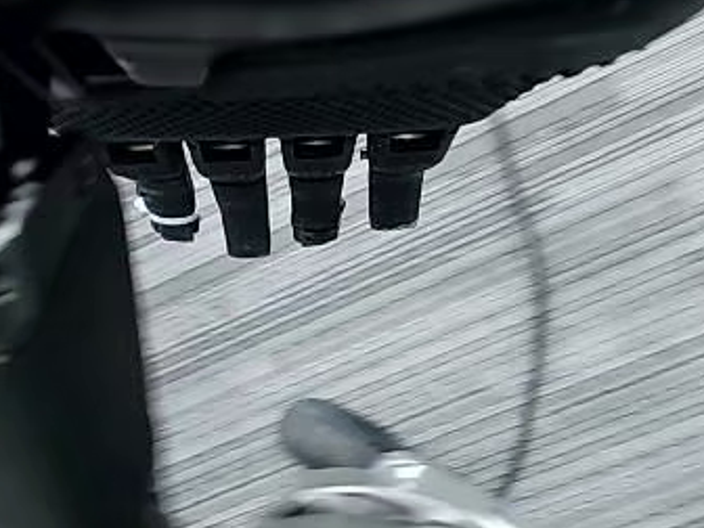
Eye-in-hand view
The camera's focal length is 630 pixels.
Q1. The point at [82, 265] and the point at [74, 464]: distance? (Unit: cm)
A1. roughly 2.3 centimeters

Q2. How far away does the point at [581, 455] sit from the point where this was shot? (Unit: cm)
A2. roughly 57.2 centimeters

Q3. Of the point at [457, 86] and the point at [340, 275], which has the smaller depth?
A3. the point at [457, 86]

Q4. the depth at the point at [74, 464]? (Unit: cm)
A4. roughly 6.7 centimeters

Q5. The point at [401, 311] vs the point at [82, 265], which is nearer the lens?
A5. the point at [82, 265]

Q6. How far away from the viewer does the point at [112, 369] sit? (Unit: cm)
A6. roughly 7.0 centimeters

